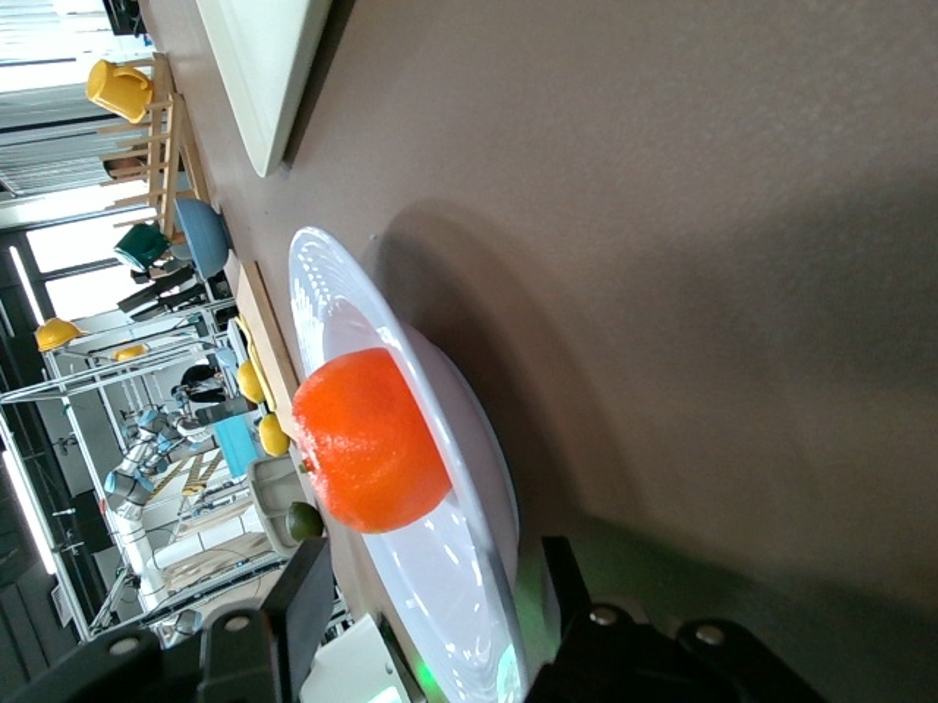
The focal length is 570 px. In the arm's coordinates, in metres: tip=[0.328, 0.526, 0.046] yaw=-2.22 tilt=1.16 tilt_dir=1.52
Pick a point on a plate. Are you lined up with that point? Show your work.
Plate: at (444, 567)
Spot straight below the gripper: (511, 523)
Gap right in the picture ≈ -0.057 m
Gap up in the picture ≈ -0.106 m
Picture right, in the arm's axes = (cos(yaw), sin(yaw)) = (cos(-2.22), sin(-2.22)) = (-0.605, -0.797)
Picture up, in the arm's axes = (-sin(yaw), cos(yaw)) = (0.797, -0.605)
Move = gap right * picture right + gap up * picture up = -0.057 * (-0.605, -0.797) + (-0.106) * (0.797, -0.605) = (-0.050, 0.110) m
Target = tip + move = (0.328, 0.526) + (-0.050, 0.110) = (0.278, 0.636) m
Distance to move = sqrt((-0.050)^2 + 0.110^2) = 0.121 m
Lined up (within 0.02 m)? 0.121 >= 0.02, so no
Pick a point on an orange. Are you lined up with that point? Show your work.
Orange: at (373, 460)
Spot straight below the gripper: (511, 523)
Gap right in the picture ≈ -0.048 m
Gap up in the picture ≈ -0.003 m
Picture right, in the arm's axes = (cos(yaw), sin(yaw)) = (cos(-2.22), sin(-2.22)) = (-0.605, -0.797)
Picture up, in the arm's axes = (-sin(yaw), cos(yaw)) = (0.797, -0.605)
Move = gap right * picture right + gap up * picture up = -0.048 * (-0.605, -0.797) + (-0.003) * (0.797, -0.605) = (0.027, 0.040) m
Target = tip + move = (0.328, 0.526) + (0.027, 0.040) = (0.355, 0.566) m
Distance to move = sqrt(0.027^2 + 0.040^2) = 0.048 m
Lined up (within 0.02 m)? 0.048 >= 0.02, so no
